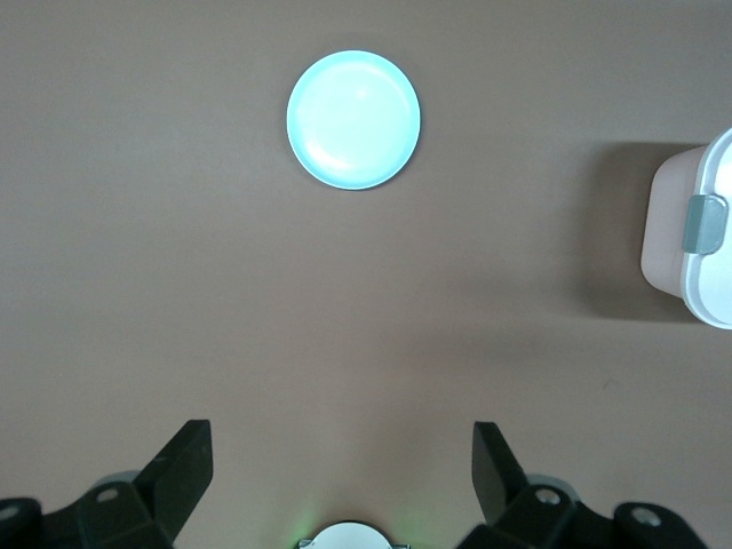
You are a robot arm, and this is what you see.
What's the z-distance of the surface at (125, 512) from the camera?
98 mm.
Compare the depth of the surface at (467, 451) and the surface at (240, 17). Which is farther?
The surface at (467, 451).
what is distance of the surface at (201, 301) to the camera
676 mm.
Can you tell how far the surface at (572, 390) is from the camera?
684 mm.
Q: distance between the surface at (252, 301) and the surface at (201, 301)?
78 mm.
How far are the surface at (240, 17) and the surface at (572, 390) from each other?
733 mm.
